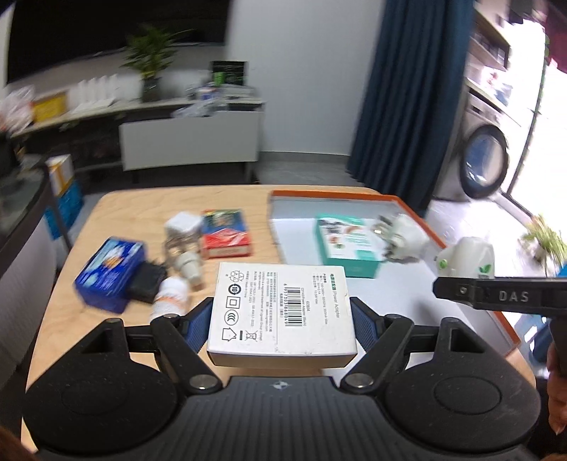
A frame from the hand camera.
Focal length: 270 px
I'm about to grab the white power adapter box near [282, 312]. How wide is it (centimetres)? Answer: About 7.0 centimetres
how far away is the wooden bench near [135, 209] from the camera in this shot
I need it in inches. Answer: About 15.2 inches
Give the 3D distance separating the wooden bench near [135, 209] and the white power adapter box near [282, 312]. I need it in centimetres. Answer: About 36.6 centimetres
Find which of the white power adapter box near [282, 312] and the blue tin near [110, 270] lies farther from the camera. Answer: The blue tin
